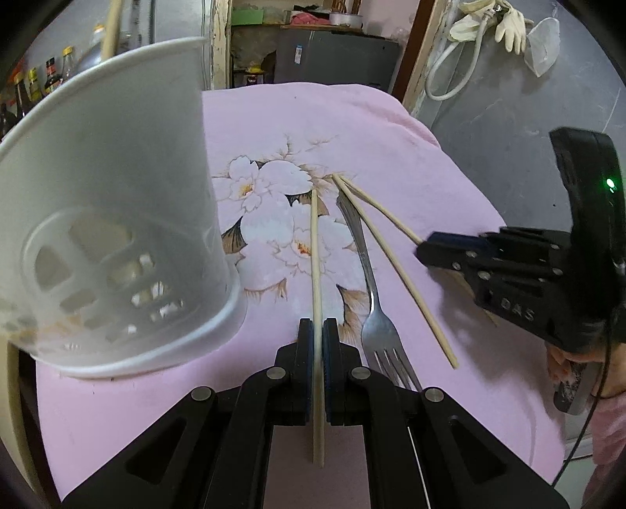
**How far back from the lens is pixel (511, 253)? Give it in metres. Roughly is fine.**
Roughly 0.14 m from the viewpoint.

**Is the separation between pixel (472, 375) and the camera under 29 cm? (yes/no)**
yes

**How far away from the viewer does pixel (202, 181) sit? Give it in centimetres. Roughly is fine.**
It's about 6 cm away.

